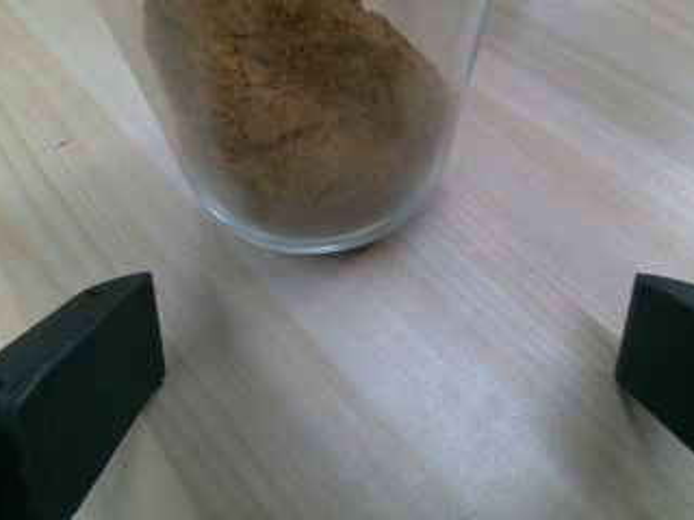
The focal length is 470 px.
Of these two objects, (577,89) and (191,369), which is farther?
(577,89)

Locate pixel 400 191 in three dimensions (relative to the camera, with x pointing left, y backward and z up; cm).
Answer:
(-1.4, -12.1, 1.8)

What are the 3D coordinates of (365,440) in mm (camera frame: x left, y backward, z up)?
(-4, -114, -44)

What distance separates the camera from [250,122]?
0.10 metres

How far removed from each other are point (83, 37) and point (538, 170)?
0.17 metres

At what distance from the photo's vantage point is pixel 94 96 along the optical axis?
166mm

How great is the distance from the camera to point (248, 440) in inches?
4.51

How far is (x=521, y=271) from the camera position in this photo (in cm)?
13.3

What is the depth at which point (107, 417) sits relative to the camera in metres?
0.08

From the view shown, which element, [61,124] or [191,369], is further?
[61,124]

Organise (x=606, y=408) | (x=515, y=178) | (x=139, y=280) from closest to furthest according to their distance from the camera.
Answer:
(x=139, y=280)
(x=606, y=408)
(x=515, y=178)

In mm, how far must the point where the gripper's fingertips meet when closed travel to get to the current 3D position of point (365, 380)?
26

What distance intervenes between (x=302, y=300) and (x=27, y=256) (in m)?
0.08

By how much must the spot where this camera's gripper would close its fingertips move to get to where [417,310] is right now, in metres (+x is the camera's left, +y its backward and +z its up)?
(-0.010, -0.016, -0.007)

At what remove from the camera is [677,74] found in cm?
16.5

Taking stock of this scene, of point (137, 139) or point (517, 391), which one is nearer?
point (517, 391)

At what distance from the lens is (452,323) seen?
12.6cm

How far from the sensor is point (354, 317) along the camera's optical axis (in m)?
0.13

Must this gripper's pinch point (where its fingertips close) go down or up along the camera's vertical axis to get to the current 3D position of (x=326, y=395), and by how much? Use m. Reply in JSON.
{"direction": "down", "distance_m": 0.028}

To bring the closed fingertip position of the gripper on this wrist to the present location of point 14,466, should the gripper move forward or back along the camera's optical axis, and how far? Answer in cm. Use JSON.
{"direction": "back", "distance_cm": 5.5}

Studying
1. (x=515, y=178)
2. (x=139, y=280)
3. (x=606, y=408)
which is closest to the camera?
(x=139, y=280)

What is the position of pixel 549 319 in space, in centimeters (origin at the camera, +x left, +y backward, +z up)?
(-5.4, -12.6, -1.6)

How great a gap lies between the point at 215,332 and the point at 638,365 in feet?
0.32

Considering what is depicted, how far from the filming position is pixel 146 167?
152 millimetres

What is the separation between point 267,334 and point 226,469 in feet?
0.11

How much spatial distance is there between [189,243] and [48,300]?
0.04 m
